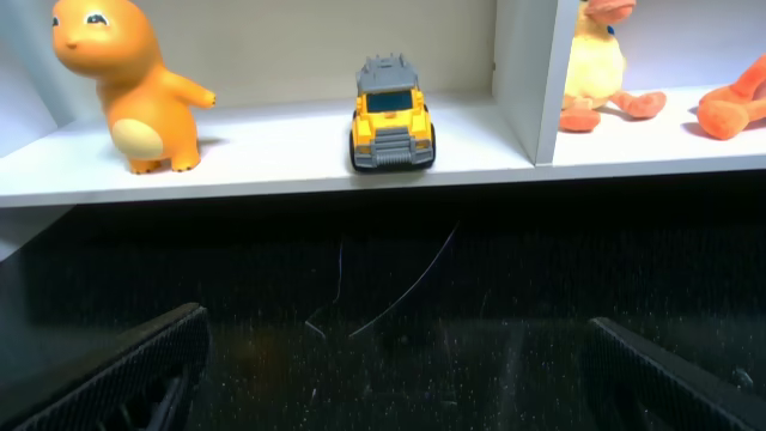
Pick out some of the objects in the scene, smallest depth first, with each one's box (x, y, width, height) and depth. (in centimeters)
- yellow toy truck: [349, 55, 87, 116]; 26.7 cm
- orange dinosaur figurine: [698, 55, 68, 85]; 28.2 cm
- orange dinosaur figurine: [53, 0, 162, 174]; 30.2 cm
- yellow duck plush toy: [560, 0, 107, 132]; 32.0 cm

